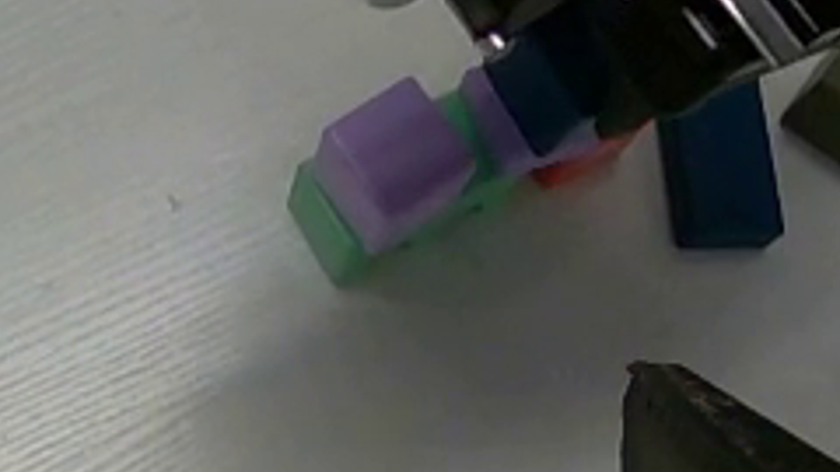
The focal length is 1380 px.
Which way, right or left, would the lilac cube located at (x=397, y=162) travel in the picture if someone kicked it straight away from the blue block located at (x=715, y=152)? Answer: left
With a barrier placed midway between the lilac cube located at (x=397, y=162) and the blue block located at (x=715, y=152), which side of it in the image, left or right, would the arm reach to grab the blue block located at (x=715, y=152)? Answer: right
